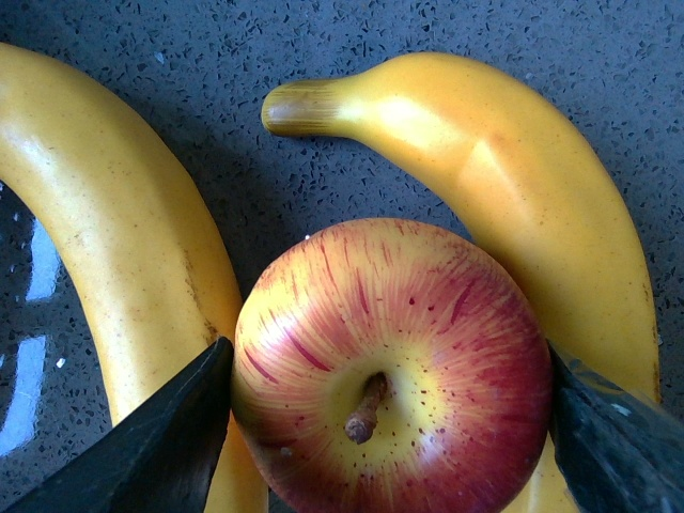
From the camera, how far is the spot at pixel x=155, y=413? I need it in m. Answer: That's 0.072m.
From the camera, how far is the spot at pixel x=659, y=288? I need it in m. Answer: That's 0.148m.
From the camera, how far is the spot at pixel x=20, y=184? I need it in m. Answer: That's 0.110m.
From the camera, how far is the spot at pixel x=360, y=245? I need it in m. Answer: That's 0.080m.
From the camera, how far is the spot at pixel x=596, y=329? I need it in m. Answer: That's 0.107m.
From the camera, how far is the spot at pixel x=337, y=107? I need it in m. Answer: That's 0.129m.
